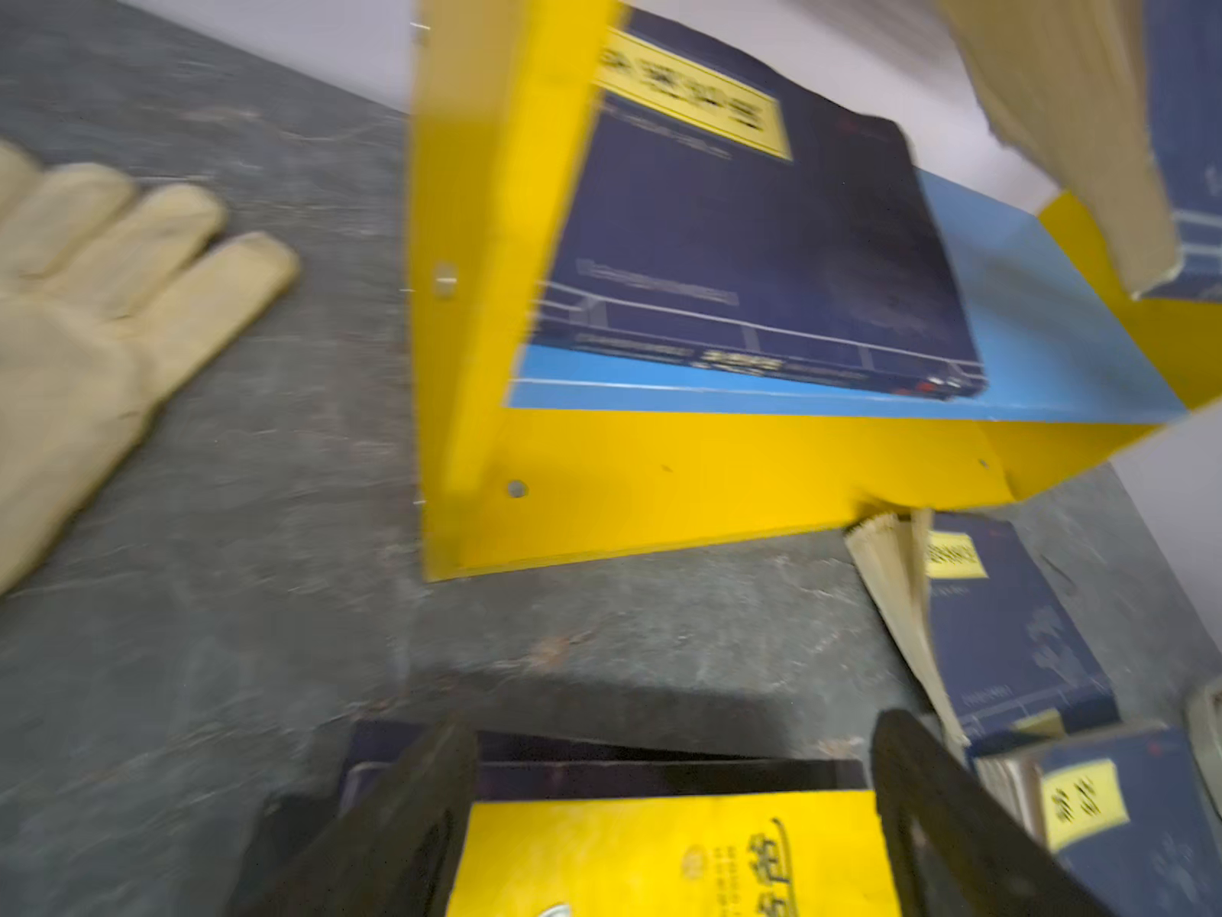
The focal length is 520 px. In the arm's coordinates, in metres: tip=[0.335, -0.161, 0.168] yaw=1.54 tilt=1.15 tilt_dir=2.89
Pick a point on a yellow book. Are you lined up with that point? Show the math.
Yellow book: pixel (667, 858)
Spot straight below the gripper: (541, 793)
Error right in the picture ≈ 0.045 m
Error up in the picture ≈ -0.016 m
Picture right, in the arm's axes = (cos(yaw), sin(yaw)) = (cos(1.54), sin(1.54)) = (0.031, 1.000)
Picture up, in the arm's axes = (-sin(yaw), cos(yaw)) = (-1.000, 0.031)
Move = error right × picture right + error up × picture up = 0.045 × (0.031, 1.000) + (-0.016) × (-1.000, 0.031) = (0.017, 0.045) m
Target = tip + move = (0.335, -0.161) + (0.017, 0.045) = (0.352, -0.116) m
Length of the move = √(0.017² + 0.045²) = 0.048 m
Lined up (within 0.02 m)? 0.048 ≥ 0.02, so no
